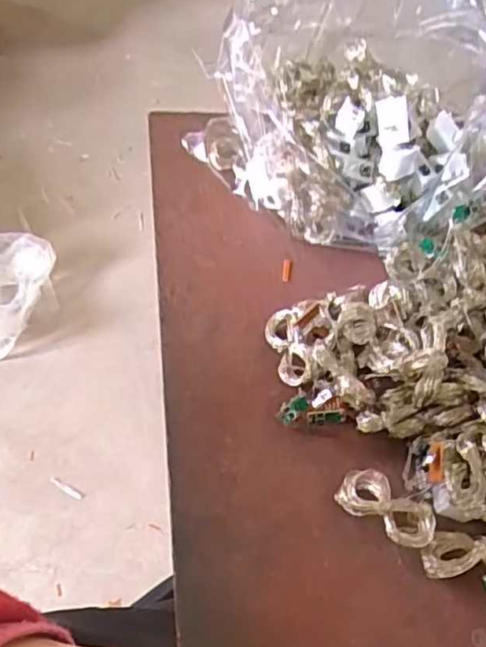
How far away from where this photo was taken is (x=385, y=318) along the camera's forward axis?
1.309ft

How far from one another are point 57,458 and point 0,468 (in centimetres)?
10.3

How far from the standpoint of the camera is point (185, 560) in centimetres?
31.2

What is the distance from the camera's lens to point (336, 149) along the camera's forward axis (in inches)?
18.16

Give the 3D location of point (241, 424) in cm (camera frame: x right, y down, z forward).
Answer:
(-0.1, 6.2, 37.3)

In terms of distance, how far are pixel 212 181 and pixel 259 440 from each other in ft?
0.834

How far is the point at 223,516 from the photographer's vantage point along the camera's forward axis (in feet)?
1.081

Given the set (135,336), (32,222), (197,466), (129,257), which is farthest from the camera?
(32,222)

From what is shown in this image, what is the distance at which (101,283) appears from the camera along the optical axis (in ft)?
5.056

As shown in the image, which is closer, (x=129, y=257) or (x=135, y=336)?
(x=135, y=336)

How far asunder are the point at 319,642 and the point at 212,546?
74mm

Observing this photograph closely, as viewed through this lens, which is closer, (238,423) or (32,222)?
(238,423)

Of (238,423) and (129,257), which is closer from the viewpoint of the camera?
(238,423)

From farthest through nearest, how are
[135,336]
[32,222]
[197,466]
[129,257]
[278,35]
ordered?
[32,222], [129,257], [135,336], [278,35], [197,466]

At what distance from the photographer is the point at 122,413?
1.260 metres

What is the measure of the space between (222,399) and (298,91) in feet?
0.774

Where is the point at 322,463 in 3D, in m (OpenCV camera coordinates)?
(0.046, 0.082, 0.353)

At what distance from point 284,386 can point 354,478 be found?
0.081m

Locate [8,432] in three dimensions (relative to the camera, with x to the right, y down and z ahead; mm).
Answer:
(-448, 217, 1239)

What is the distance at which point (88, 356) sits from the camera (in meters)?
1.366

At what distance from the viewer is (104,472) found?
1167mm

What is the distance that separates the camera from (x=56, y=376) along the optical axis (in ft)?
4.333

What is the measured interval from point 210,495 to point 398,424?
0.381ft
